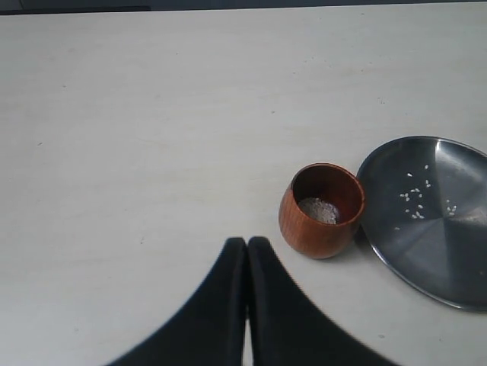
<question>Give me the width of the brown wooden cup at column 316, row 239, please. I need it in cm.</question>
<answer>Close to 7.0 cm.</answer>
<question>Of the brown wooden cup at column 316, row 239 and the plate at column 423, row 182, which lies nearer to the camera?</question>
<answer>Pretty sure it's the brown wooden cup.</answer>
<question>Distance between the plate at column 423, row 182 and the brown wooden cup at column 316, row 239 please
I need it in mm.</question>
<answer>Straight line: 184 mm.</answer>
